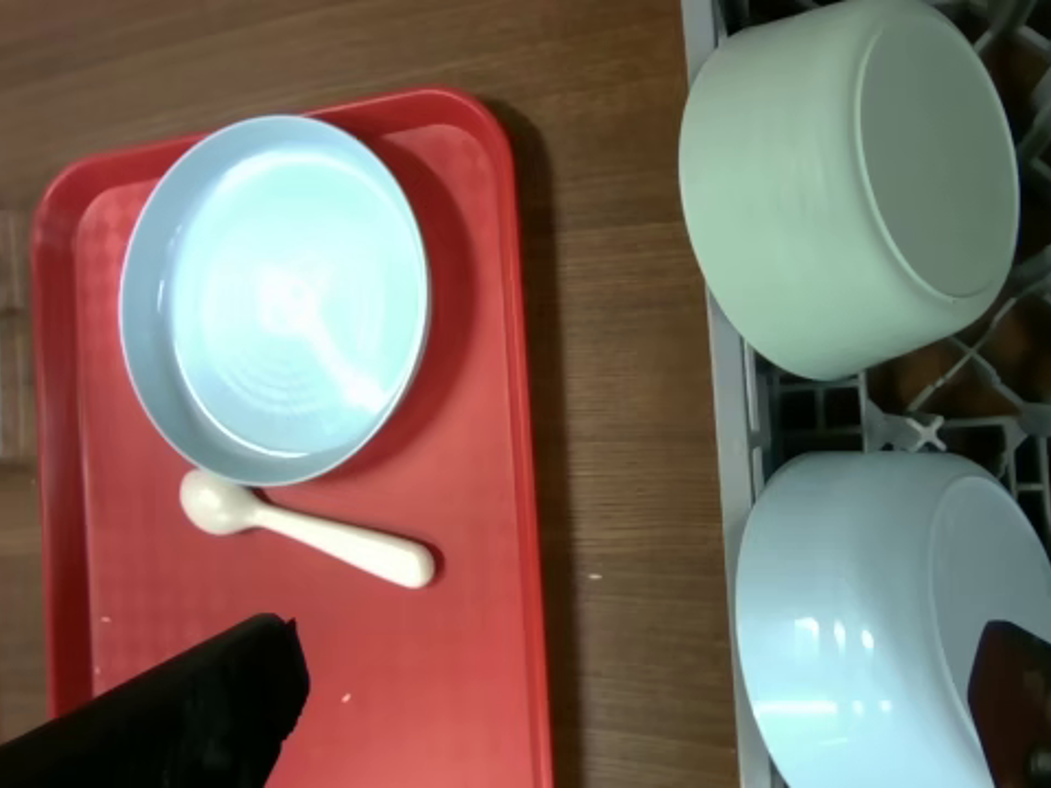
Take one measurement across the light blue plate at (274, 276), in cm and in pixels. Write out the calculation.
True size ≈ 18.4 cm
Opposite edges: (274, 117), (274, 484)
Size in pixels = 484 − 117 = 367 px
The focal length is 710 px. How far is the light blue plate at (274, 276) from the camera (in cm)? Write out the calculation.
Depth = focal length × true size ÷ size in pixels = 710 × 18.4 ÷ 367 = 35.6 cm
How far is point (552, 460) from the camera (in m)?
0.33
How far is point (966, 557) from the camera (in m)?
0.19
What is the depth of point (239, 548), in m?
0.38
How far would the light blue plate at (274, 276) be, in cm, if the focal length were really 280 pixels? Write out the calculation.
Depth = focal length × true size ÷ size in pixels = 280 × 18.4 ÷ 367 = 14.0 cm
